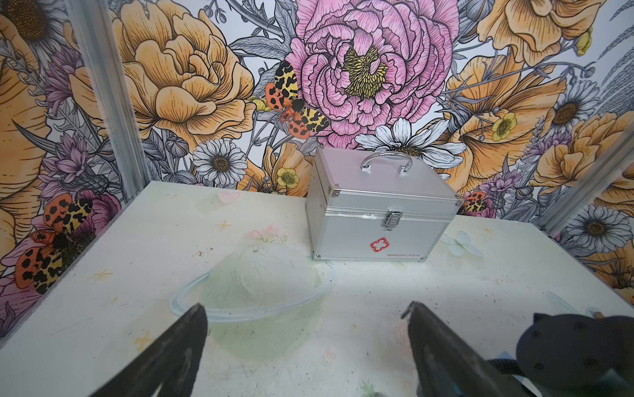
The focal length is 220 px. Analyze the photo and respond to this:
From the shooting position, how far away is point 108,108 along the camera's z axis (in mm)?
438

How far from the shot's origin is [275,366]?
29.4 cm

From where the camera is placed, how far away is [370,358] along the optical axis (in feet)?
1.049

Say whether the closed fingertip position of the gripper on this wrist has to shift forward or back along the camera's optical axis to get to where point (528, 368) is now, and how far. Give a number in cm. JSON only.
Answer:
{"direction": "forward", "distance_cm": 6.1}

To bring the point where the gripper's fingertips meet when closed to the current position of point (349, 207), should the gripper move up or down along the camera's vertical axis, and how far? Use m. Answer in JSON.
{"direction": "up", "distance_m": 0.025}

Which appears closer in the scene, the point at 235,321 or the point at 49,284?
the point at 235,321

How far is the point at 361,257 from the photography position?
450 millimetres

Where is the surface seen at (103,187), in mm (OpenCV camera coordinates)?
(-423, -7, 458)

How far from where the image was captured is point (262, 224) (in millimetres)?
492

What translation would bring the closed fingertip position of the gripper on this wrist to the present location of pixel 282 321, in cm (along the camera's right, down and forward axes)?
(-3.9, 13.5, 24.6)

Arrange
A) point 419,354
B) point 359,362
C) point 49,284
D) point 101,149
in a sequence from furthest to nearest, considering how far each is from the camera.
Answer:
point 101,149, point 49,284, point 359,362, point 419,354

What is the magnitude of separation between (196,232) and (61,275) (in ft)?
0.715

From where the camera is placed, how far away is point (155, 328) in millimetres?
304

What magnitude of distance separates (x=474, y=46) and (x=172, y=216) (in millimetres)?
696

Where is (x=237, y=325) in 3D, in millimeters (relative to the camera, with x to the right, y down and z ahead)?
(-104, 183, 325)

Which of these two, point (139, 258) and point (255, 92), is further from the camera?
point (255, 92)

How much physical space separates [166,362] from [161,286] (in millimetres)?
349

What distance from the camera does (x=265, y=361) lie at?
0.973 feet

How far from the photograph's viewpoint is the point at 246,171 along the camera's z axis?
1.860ft

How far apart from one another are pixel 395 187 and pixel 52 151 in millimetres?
556

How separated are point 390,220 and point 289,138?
284 mm

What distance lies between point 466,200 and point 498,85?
298mm

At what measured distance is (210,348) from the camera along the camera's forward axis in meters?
0.298

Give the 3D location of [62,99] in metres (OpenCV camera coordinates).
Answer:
(-0.395, -0.137, 0.356)

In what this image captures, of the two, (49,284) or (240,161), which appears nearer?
(49,284)

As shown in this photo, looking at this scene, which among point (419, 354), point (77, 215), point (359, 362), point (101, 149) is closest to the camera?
point (419, 354)

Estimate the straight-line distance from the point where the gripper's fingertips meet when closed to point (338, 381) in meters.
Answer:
0.273
